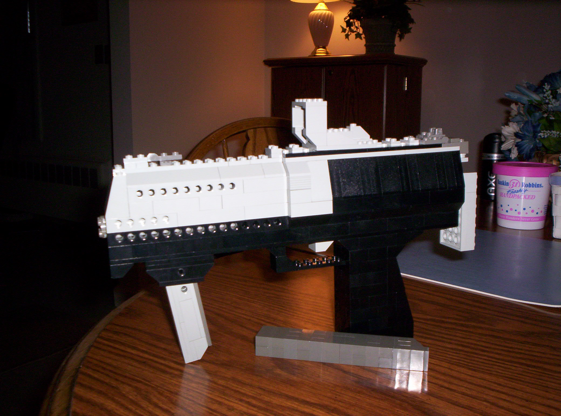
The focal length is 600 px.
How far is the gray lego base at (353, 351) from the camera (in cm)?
44.9
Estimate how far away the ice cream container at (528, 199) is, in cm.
96.0
